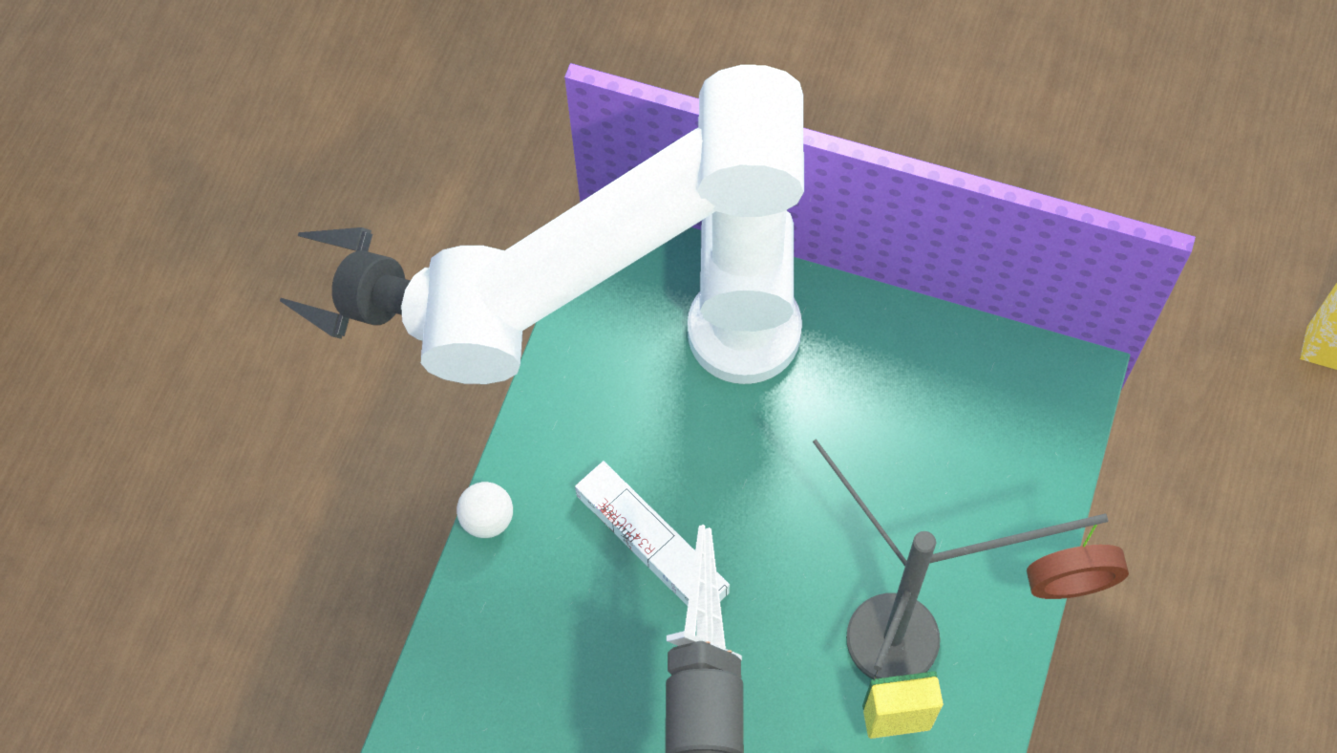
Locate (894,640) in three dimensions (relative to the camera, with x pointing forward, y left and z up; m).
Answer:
(2.137, -0.260, -0.304)

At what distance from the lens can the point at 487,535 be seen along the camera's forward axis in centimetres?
220.0

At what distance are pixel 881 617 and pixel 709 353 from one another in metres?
0.390

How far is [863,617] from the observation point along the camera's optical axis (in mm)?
2172

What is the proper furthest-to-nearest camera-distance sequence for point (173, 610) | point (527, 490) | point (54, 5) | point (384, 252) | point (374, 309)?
point (54, 5), point (384, 252), point (173, 610), point (527, 490), point (374, 309)

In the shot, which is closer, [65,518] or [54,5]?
[65,518]

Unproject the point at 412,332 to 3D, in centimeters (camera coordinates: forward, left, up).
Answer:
(206.7, 28.6, 5.0)

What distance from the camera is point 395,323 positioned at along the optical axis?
10.616 feet

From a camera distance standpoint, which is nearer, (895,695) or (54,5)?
(895,695)

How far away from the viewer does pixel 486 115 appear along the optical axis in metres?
3.408

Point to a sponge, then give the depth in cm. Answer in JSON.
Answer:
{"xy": [901, 704], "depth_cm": 196.7}

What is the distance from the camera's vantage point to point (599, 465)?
223.4 centimetres

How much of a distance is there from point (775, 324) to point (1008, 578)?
0.410 m

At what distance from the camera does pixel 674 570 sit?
2.178m

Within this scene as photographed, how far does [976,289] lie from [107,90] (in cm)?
187.5

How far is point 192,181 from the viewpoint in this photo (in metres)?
3.361

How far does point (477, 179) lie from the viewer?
335.3cm

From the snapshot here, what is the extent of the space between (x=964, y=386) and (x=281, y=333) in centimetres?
139.6
